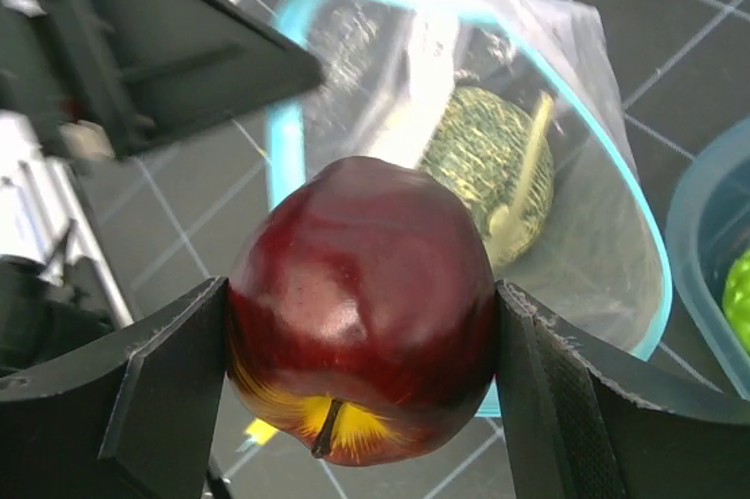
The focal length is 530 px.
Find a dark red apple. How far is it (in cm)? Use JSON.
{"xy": [361, 261], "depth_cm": 11.2}
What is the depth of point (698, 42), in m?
0.375
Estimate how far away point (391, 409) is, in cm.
11.1
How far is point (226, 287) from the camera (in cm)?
13.6
